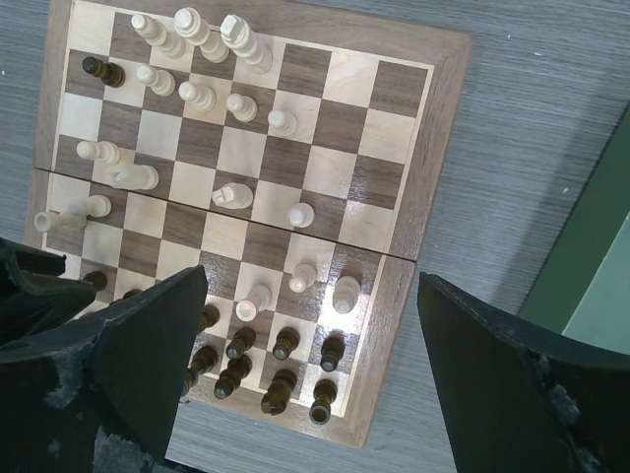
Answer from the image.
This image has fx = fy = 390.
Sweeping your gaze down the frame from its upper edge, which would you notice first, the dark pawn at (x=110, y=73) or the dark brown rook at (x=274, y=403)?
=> the dark pawn
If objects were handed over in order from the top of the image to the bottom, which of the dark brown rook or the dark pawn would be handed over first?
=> the dark pawn
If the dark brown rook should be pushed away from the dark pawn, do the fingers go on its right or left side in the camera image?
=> left
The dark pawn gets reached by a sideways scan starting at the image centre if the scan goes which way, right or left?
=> left
